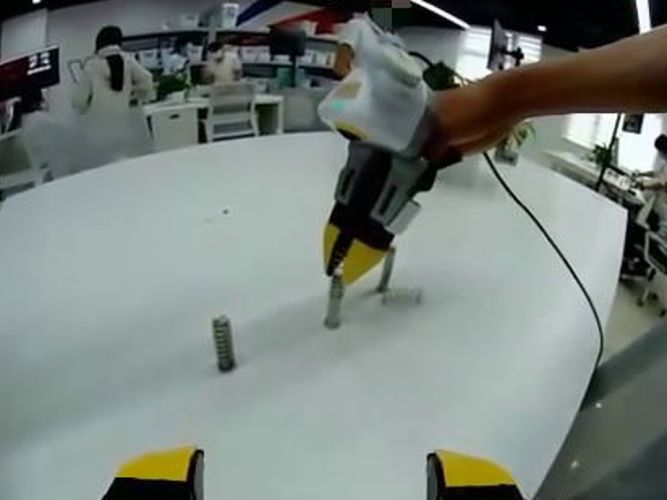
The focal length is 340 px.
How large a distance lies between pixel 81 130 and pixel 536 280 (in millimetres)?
1393

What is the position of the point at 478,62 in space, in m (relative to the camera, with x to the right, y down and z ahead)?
(2.507, -3.366, 4.974)

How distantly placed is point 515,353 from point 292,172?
2.129ft

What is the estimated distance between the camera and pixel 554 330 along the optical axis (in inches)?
14.81

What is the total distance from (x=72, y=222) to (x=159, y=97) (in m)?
3.487

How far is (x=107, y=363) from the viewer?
0.262m

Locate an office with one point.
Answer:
(219, 57)

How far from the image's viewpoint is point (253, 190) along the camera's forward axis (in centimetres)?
68.8

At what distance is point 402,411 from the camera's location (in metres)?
0.259

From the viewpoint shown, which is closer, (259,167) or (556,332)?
(556,332)

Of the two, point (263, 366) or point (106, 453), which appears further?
point (263, 366)

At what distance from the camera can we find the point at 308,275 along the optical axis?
0.425 meters

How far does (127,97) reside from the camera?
76.59 inches

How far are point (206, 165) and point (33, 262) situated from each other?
0.524m

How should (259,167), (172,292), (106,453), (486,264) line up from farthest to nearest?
(259,167) → (486,264) → (172,292) → (106,453)

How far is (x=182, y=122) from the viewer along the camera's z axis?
2.619 m

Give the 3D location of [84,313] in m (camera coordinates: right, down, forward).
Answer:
(-0.289, 0.063, 0.318)

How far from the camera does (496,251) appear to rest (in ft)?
1.818
